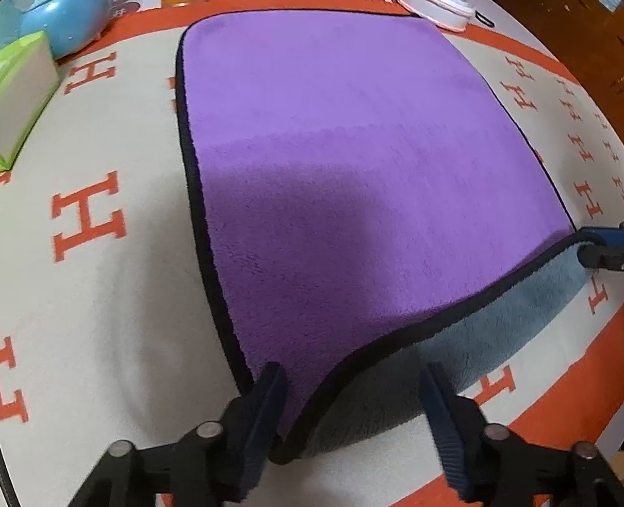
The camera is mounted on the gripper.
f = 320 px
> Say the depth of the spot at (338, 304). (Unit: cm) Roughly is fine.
Roughly 14 centimeters from the viewpoint.
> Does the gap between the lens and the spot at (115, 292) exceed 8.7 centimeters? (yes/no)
Yes.
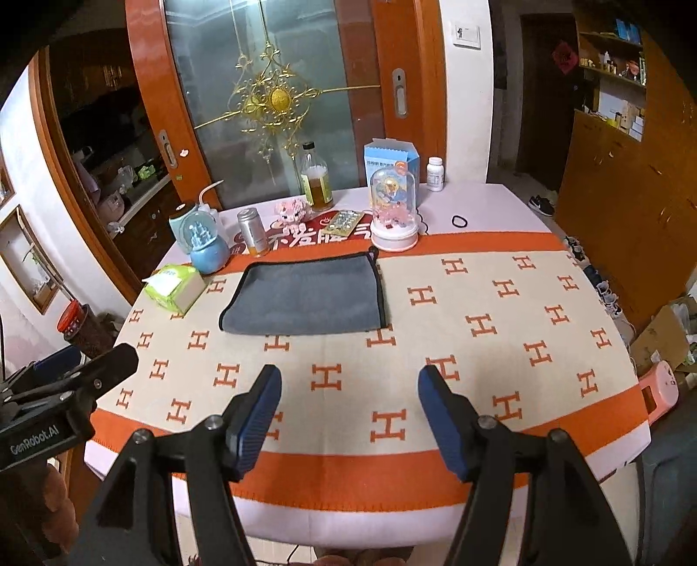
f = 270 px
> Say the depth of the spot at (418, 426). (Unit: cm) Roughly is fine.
Roughly 32 centimeters from the viewpoint.
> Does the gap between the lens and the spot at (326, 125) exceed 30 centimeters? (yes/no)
Yes.
